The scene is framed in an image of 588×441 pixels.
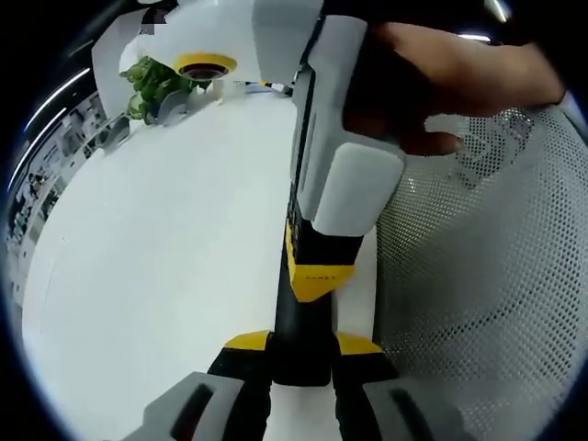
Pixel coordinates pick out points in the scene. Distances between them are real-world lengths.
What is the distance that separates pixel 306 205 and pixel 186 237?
0.507ft

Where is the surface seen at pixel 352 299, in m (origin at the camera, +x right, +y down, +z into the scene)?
(0.035, 0.047, 0.135)

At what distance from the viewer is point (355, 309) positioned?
13.1 centimetres

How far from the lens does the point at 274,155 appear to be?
23.5 cm

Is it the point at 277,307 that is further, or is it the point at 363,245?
the point at 363,245

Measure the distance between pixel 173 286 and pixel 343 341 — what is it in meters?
0.141

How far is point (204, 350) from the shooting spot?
0.109 m

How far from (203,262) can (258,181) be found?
0.106m

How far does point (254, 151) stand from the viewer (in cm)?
24.4

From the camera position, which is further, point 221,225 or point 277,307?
point 221,225

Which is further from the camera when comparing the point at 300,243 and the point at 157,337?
the point at 157,337

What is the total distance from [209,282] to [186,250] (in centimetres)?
4.3

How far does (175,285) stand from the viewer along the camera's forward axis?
0.445 feet

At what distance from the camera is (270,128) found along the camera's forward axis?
286mm

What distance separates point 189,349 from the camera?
0.107 meters

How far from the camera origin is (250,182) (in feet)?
0.674

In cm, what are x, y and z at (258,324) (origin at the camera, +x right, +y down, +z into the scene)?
(-3.2, 6.2, 12.3)
